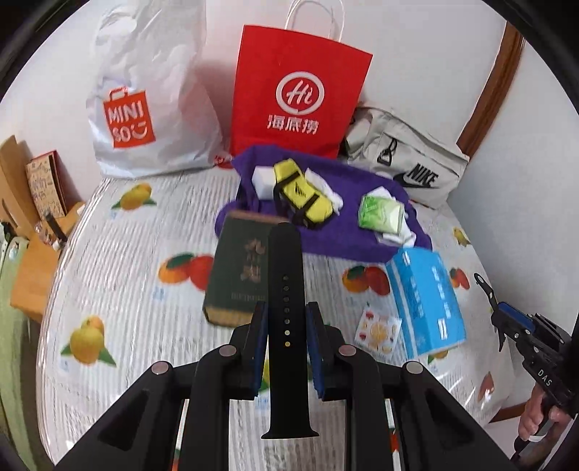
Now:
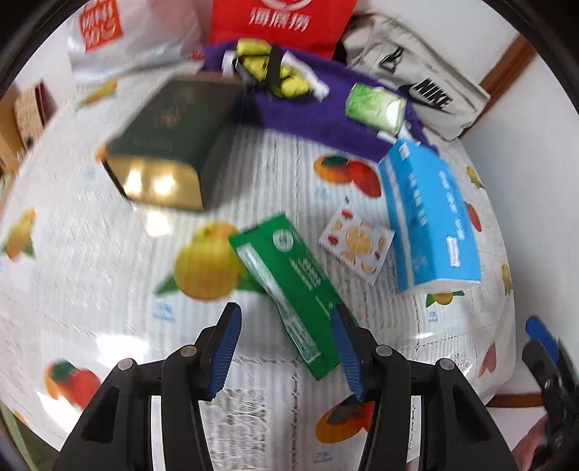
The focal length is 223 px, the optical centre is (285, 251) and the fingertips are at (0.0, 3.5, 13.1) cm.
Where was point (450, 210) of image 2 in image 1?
[440, 297]
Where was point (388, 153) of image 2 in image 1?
[393, 257]
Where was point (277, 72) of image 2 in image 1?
[307, 194]
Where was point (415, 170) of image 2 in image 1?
[415, 274]
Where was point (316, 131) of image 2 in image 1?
[342, 251]
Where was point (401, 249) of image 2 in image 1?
[407, 330]
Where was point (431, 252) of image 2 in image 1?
[428, 333]
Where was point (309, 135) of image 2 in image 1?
[336, 254]
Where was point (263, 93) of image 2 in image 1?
[301, 219]
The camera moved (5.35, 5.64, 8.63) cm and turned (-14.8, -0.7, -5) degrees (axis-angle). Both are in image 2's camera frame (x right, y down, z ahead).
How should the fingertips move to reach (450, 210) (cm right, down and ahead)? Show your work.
Same point in image 1: (440, 297)
Lens distortion: too large to triangulate
Depth ≈ 16.7 cm
Right of the camera ≈ 15.7 cm
Down from the camera ≈ -4.0 cm
Offset = (right, down, depth) − fingertips = (15.7, -4.0, 16.7) − (0.0, 3.5, 13.1) = (15.7, -7.5, 3.6) cm
Between the fingers? no
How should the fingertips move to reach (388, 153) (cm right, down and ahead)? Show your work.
Same point in image 1: (393, 257)
Lens distortion: too large to triangulate
Depth ≈ 21.8 cm
Right of the camera ≈ 11.8 cm
Down from the camera ≈ -11.3 cm
Offset = (right, down, depth) − fingertips = (11.8, -11.3, 21.8) − (0.0, 3.5, 13.1) = (11.8, -14.8, 8.7) cm
Between the fingers? no
